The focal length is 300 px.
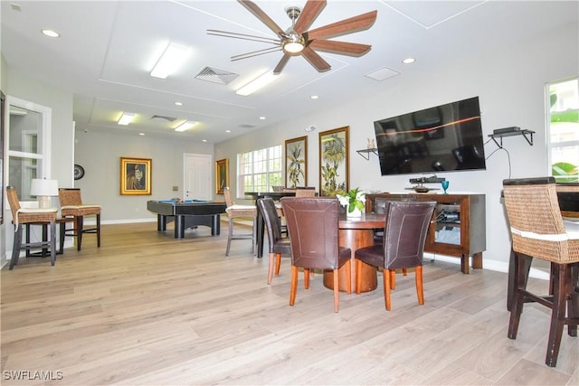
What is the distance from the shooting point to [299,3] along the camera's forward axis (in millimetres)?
2727

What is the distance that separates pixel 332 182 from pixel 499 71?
10.3 ft

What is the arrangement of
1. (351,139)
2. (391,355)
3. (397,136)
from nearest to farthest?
(391,355)
(397,136)
(351,139)

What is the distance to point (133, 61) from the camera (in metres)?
3.91

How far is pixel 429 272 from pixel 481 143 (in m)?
1.72

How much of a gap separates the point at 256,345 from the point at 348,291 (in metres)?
1.22

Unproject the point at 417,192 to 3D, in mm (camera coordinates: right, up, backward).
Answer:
(1768, 12, -4129)

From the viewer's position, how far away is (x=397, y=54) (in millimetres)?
3738

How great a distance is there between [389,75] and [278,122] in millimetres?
3544

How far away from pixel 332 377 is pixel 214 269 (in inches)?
94.8

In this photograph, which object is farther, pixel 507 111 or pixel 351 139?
pixel 351 139

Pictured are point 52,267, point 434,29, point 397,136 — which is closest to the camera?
point 434,29

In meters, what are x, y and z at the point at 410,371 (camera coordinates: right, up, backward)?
(0.64, -0.94, -1.58)

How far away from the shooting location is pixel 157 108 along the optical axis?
20.6 feet

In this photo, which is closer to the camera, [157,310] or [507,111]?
[157,310]

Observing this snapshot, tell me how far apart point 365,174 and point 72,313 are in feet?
14.6

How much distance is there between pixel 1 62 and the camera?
12.2 feet

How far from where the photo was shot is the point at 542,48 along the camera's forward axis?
10.8 ft

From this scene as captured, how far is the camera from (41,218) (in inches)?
149

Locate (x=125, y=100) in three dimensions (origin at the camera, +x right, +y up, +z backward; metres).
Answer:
(-3.13, 1.76, -5.70)

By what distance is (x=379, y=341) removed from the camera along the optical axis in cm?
189

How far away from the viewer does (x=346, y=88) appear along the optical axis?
195 inches

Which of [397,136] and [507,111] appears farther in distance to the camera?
[397,136]
